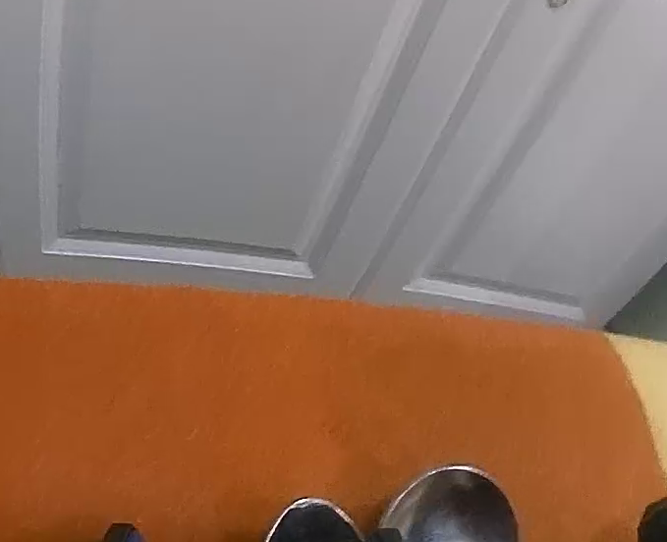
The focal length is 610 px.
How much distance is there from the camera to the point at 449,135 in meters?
0.606

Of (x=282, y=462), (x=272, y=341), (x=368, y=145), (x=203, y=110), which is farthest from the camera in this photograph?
(x=368, y=145)

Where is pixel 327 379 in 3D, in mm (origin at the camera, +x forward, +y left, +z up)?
(159, 1, -29)

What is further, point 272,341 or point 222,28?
point 222,28

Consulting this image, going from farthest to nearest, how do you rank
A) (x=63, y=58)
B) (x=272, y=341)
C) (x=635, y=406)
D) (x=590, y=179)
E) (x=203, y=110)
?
1. (x=590, y=179)
2. (x=203, y=110)
3. (x=63, y=58)
4. (x=635, y=406)
5. (x=272, y=341)

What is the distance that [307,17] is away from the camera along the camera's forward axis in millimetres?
489

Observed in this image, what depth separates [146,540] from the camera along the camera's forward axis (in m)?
0.115

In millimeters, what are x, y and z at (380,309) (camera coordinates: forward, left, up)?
(183, -14, -11)

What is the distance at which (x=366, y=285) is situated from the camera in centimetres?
77.5

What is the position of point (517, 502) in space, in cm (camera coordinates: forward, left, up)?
(15.3, -5.2, -6.1)

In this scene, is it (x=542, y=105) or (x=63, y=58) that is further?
(x=542, y=105)

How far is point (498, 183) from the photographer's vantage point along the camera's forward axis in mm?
664

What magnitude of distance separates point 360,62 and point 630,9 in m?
0.273

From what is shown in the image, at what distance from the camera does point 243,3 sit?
0.469 m

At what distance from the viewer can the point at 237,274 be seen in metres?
0.720

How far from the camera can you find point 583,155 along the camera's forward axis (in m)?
0.643

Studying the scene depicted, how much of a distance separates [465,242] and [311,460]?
621mm

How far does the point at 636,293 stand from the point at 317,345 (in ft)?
2.795

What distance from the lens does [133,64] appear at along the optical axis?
49.3cm

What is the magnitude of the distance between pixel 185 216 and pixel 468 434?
0.528 m

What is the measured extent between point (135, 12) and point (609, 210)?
0.582 metres

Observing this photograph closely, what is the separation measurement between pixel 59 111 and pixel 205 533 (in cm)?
49.7

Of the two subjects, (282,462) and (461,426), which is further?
(461,426)
